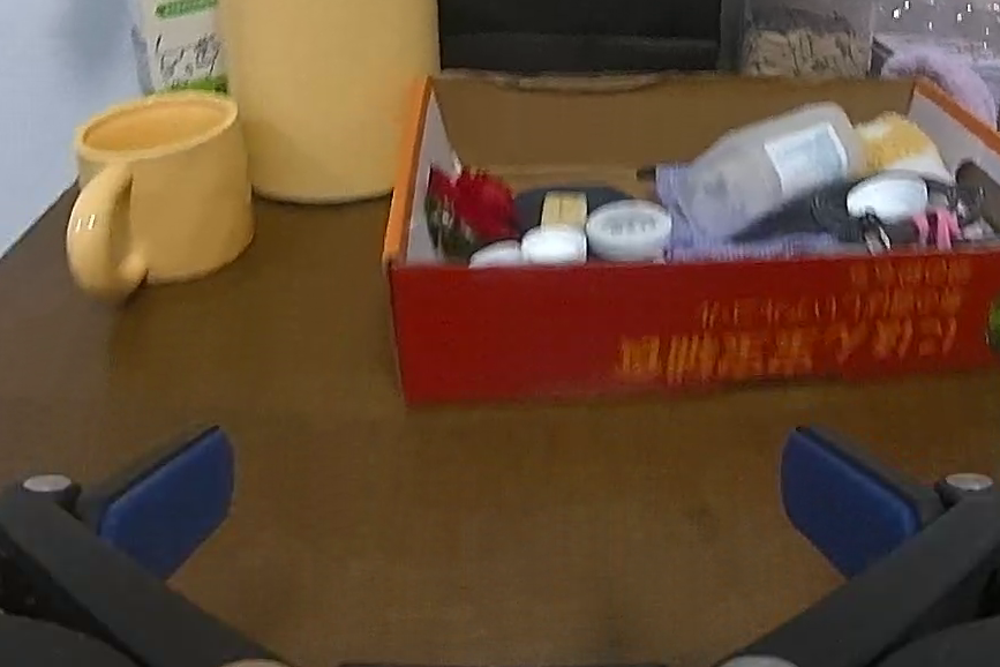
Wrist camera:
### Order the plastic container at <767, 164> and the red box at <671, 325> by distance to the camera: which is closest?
The red box

